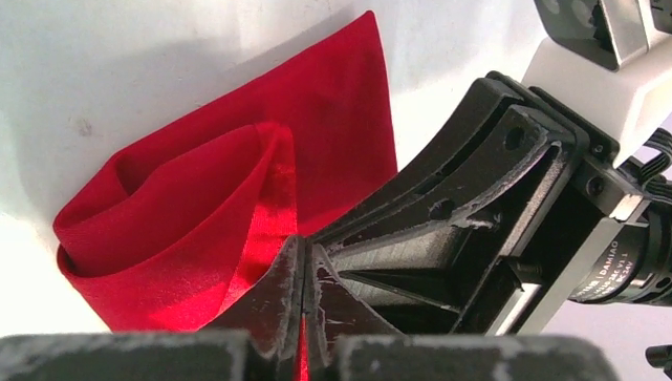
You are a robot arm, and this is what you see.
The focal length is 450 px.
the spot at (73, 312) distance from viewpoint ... 0.145 metres
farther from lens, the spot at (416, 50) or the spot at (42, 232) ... The spot at (416, 50)
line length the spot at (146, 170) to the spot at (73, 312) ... 0.054 metres
